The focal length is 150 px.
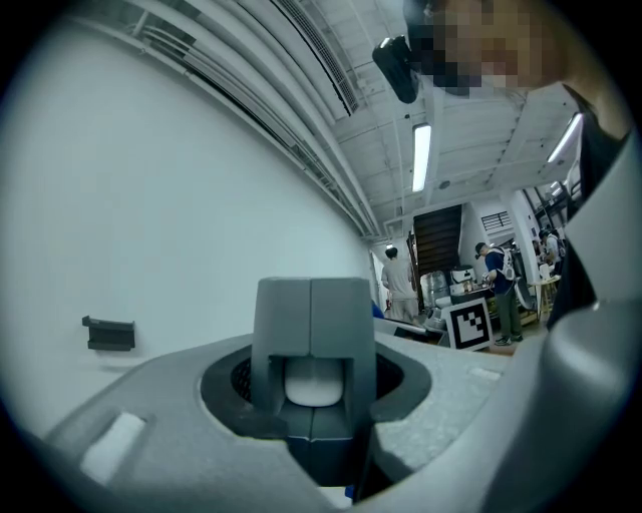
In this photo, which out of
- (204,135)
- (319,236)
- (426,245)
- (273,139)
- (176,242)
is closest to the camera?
(176,242)

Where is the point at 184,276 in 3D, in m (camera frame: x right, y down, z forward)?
(-0.540, 0.091, 0.506)

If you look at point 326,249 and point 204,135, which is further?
point 326,249

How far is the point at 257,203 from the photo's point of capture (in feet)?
3.184

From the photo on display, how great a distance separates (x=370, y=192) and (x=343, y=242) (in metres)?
1.059

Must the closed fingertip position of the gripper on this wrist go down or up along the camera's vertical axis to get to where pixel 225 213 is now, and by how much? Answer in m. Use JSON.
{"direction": "up", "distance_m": 0.273}

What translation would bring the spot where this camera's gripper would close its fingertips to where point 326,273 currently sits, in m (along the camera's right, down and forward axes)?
(0.106, 0.153, 1.509)

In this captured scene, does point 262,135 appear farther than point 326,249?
No

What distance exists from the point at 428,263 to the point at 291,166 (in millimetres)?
4330

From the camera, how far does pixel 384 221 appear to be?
3.071m

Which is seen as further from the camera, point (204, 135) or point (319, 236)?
point (319, 236)

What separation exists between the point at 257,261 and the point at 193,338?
0.527 meters

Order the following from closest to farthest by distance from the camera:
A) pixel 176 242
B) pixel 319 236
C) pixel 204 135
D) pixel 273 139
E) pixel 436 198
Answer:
pixel 176 242
pixel 204 135
pixel 273 139
pixel 319 236
pixel 436 198

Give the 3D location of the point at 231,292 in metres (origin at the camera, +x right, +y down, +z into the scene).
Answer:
(-0.416, 0.189, 0.682)

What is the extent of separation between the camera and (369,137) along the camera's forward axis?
1475mm

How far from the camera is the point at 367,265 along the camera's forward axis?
3567 millimetres

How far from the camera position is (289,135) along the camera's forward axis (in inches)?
46.84

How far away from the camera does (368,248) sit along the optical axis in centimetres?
409.1

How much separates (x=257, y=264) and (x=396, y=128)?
1775mm

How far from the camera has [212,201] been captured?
68.2 cm

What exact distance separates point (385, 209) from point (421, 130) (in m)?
2.090

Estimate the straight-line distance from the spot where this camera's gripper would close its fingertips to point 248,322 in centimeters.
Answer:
76.7

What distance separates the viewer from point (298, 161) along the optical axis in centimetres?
136.5

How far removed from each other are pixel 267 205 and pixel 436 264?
467.4cm

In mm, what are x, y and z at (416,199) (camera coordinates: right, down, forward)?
(2013, -1082, 2613)

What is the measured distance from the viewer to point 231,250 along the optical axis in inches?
28.95

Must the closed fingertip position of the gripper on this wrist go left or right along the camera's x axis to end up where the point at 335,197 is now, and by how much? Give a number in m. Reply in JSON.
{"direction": "right", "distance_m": 0.265}
